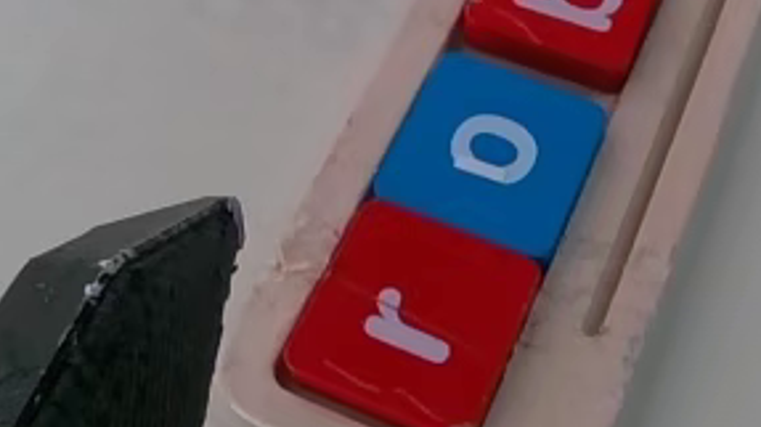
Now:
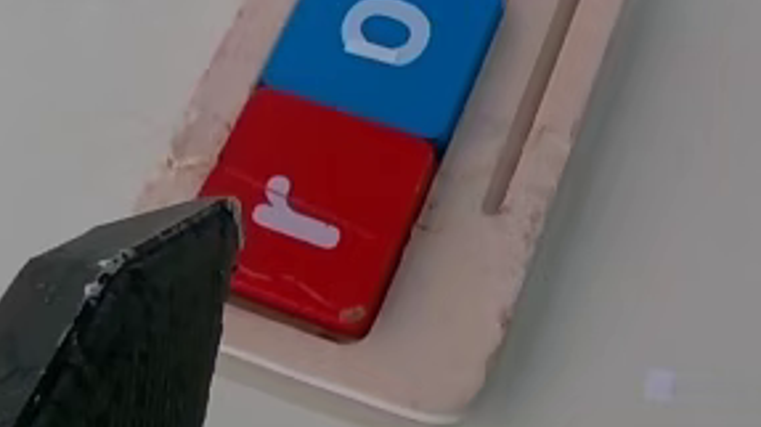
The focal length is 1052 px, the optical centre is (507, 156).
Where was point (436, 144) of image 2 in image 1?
[541, 263]
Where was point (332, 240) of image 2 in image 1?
[441, 354]
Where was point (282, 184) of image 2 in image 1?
[393, 296]
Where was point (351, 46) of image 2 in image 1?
[460, 162]
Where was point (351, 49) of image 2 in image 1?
[460, 165]
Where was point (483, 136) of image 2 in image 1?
[584, 257]
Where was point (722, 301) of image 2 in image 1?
out of view
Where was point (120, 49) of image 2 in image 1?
[229, 149]
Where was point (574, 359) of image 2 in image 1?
out of view
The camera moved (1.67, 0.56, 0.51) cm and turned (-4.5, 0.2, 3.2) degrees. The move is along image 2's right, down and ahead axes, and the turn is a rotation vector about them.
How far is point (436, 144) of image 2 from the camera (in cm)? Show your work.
Match in image 1: (541, 263)
Lens distortion: small
Corrected for the turn = (541, 263) rotated by (4.5, -0.2, -3.2) degrees = (541, 178)
Parallax in x = 541 - 436 = 105 px
Pixels from centre = 541 - 507 = 34 px
Depth = (focal length * move right - pixels from centre * move ahead) / parallax = (1052 * 1.67 - 34 * 0.51) / 105 = (1756.84 - 17.34) / 105 = 1739.5 / 105 = 16.6 cm
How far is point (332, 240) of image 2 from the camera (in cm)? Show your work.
Match in image 1: (441, 354)
Lens distortion: small
Corrected for the turn = (441, 354) rotated by (4.5, -0.2, -3.2) degrees = (447, 273)
Parallax in x = 447 - 332 = 115 px
Pixels from centre = 447 - 507 = -60 px
Depth = (focal length * move right - pixels from centre * move ahead) / parallax = (1052 * 1.67 - (-60) * 0.51) / 115 = (1756.84 - (-30.6)) / 115 = 1787.44 / 115 = 15.5 cm
